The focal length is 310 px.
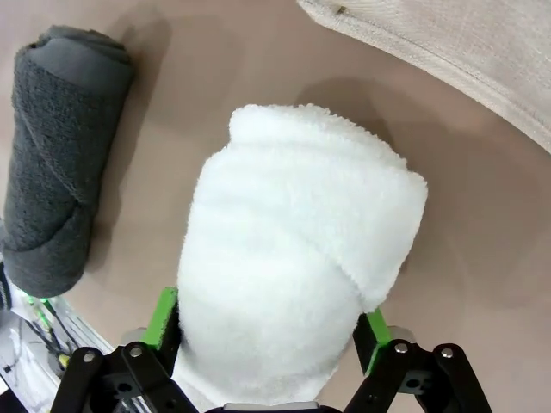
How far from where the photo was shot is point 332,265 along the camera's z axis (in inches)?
4.02

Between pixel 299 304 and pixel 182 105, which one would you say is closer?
pixel 299 304

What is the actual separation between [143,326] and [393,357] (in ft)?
0.700

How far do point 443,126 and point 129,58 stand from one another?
0.628 ft

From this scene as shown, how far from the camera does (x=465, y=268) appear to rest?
13.8 centimetres

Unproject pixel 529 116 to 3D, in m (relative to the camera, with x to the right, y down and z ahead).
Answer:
(0.117, -0.044, 0.104)

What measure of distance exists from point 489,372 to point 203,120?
233 mm

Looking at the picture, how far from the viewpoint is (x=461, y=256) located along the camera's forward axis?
0.138 m

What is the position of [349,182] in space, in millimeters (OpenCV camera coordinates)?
(24, -10, 101)

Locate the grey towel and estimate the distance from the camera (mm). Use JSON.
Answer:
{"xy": [57, 163], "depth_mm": 153}

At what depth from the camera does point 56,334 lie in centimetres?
58.4

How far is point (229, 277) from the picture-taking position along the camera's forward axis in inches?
4.15

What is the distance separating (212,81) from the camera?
0.535 ft

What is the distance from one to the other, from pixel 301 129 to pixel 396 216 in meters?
0.045

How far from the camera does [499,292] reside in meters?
0.133

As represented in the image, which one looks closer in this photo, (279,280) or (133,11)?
(279,280)

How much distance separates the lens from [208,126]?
0.558 feet

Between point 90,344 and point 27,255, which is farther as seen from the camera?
point 90,344
